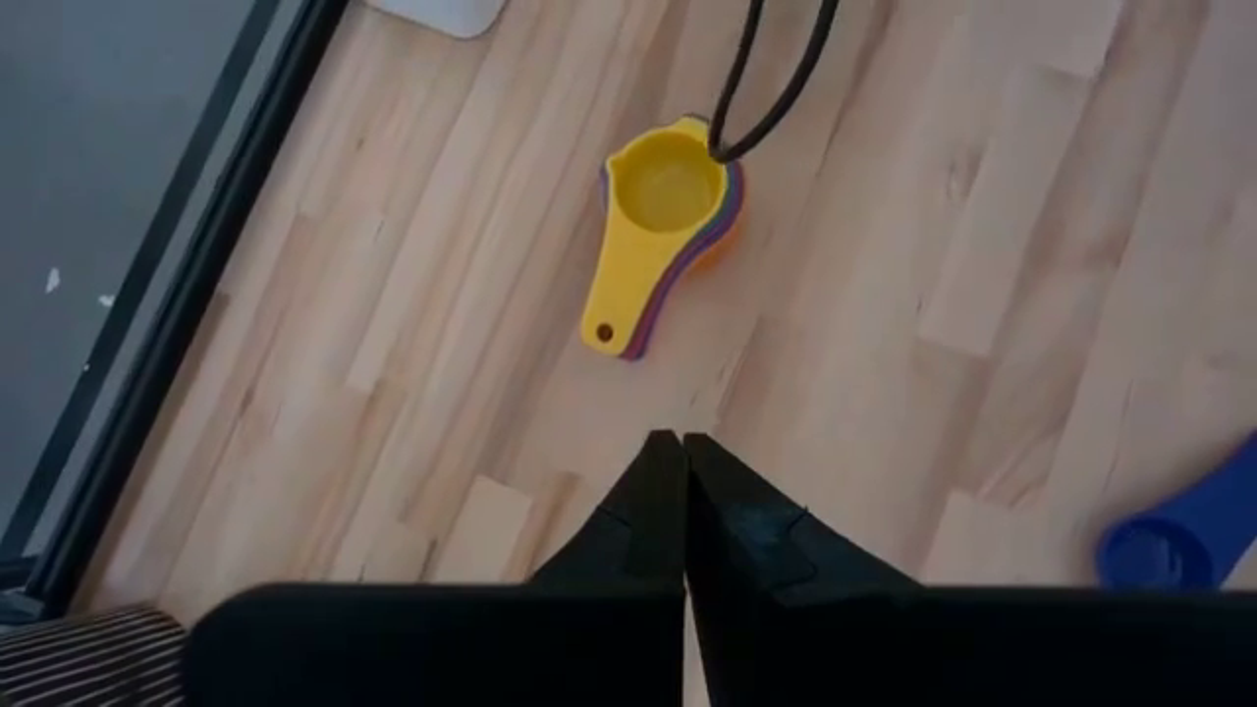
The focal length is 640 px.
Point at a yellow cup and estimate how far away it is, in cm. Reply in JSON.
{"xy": [674, 195], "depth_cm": 36.4}
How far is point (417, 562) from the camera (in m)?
0.42
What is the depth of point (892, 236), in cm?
39.7
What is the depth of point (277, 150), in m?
0.48
